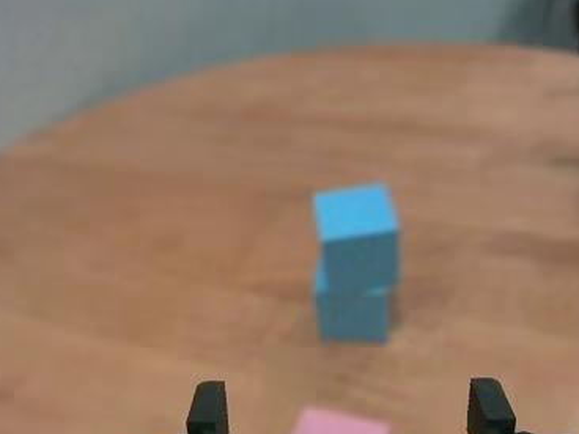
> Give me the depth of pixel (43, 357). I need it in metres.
~0.282 m
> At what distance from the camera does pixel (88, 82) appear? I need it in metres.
~0.500 m
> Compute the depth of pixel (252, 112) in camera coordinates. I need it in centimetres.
~44.8 cm
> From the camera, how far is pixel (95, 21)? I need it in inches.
~19.3 in
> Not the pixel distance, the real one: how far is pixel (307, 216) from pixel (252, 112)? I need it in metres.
~0.136 m
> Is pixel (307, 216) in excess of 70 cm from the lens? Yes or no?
no
